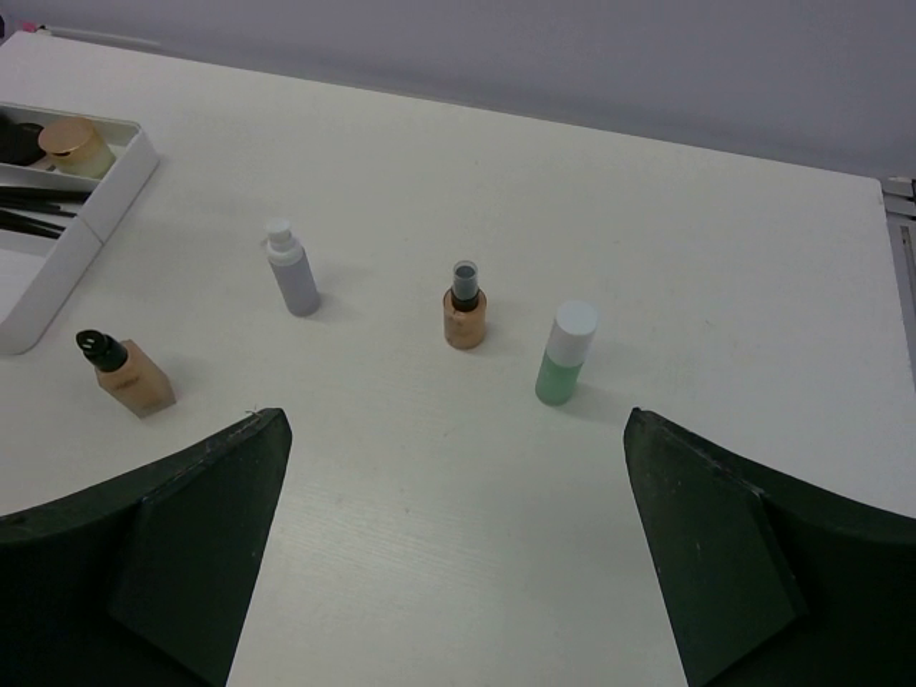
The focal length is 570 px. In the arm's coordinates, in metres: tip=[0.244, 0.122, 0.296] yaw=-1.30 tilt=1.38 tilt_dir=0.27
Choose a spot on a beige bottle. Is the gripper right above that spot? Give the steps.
Beige bottle: at (130, 375)
Spot straight below the gripper: (456, 576)
Error right in the picture ≈ -0.246 m
Error up in the picture ≈ 0.133 m
Picture right, in the arm's axes = (cos(yaw), sin(yaw)) = (cos(-1.30), sin(-1.30)) = (0.267, -0.964)
Picture up, in the arm's axes = (-sin(yaw), cos(yaw)) = (0.964, 0.267)
Move = error right × picture right + error up × picture up = -0.246 × (0.267, -0.964) + 0.133 × (0.964, 0.267) = (0.063, 0.273) m
Target = tip + move = (0.244, 0.122) + (0.063, 0.273) = (0.307, 0.395) m
Distance to move = √(0.063² + 0.273²) = 0.280 m
Lined up (within 0.02 m)? 0.280 ≥ 0.02, so no
